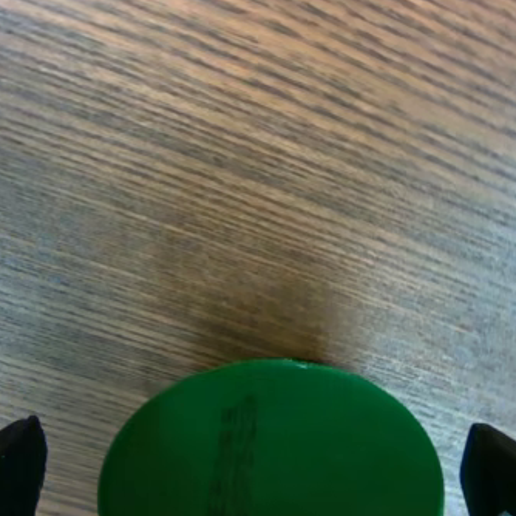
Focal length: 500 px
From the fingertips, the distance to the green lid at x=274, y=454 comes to 0.2 inches.
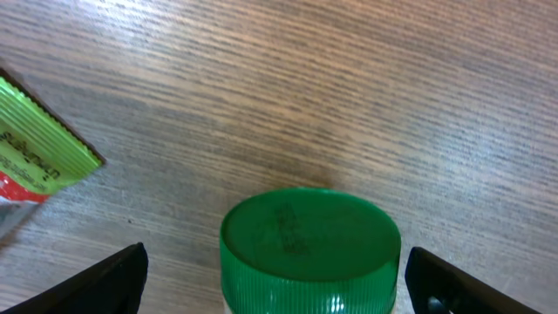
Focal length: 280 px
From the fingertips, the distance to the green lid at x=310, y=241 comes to 0.5 inches.
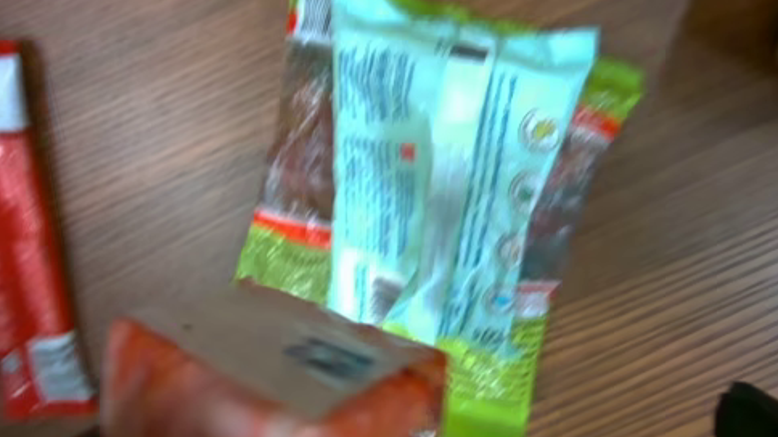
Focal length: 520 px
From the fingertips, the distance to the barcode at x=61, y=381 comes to 8.2 inches.
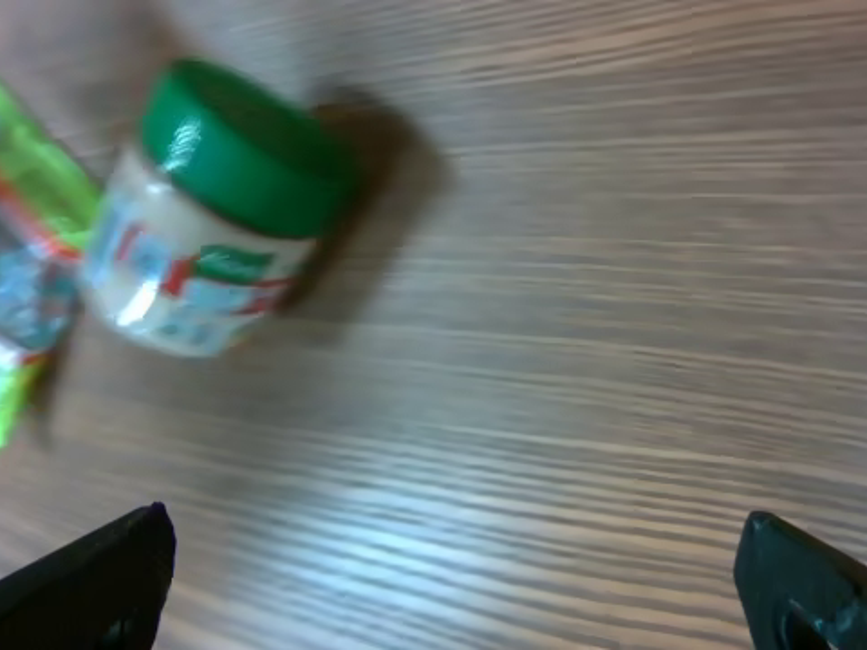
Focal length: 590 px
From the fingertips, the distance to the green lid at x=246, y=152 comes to 4.9 inches.
